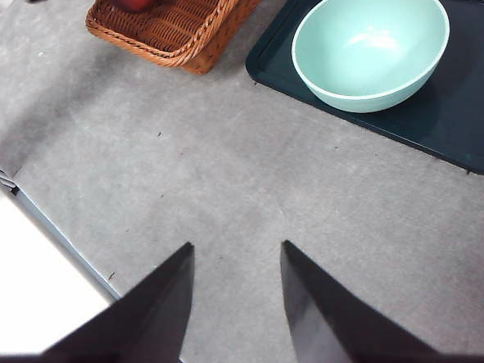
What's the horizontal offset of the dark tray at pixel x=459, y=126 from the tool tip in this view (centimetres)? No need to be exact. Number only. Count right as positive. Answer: +18
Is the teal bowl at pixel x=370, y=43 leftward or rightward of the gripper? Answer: right
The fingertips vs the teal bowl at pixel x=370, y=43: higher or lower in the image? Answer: lower
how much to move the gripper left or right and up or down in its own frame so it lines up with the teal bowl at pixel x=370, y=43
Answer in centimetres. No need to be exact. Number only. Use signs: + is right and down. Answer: (+13, -5)
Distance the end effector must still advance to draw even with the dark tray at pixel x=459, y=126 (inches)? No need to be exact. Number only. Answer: 7
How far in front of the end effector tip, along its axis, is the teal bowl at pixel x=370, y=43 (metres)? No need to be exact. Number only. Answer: 0.27
